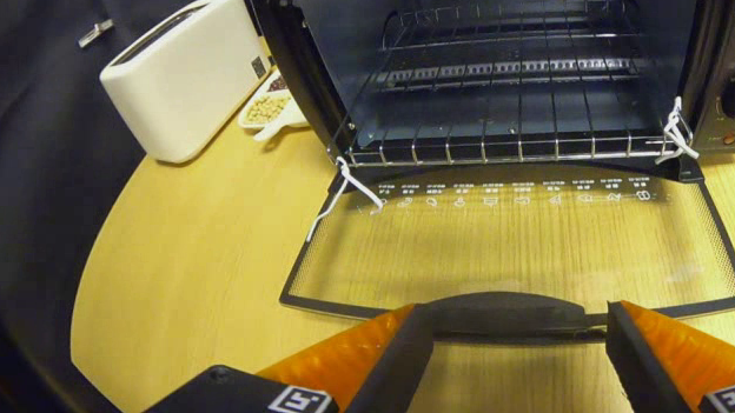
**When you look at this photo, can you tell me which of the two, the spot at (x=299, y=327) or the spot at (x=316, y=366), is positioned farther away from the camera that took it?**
The spot at (x=299, y=327) sits farther back.

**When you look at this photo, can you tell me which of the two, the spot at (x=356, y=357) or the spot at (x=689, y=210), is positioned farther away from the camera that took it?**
The spot at (x=689, y=210) sits farther back.

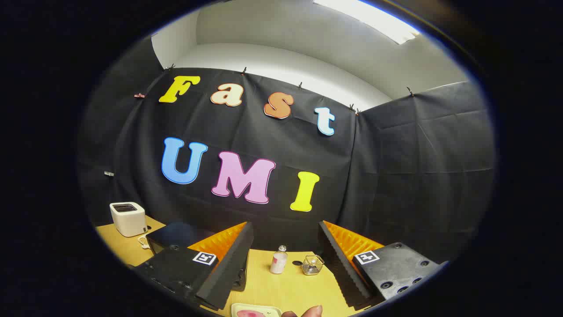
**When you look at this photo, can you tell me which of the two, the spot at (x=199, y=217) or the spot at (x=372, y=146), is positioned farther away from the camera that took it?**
The spot at (x=372, y=146) sits farther back.

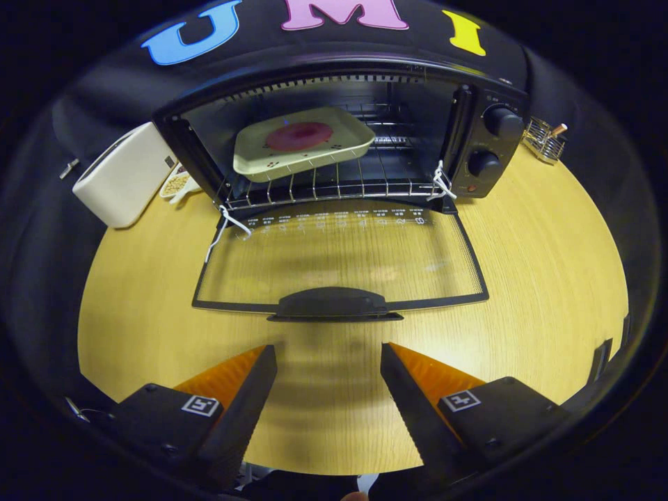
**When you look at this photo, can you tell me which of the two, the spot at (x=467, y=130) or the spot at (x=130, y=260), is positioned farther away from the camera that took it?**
The spot at (x=130, y=260) sits farther back.

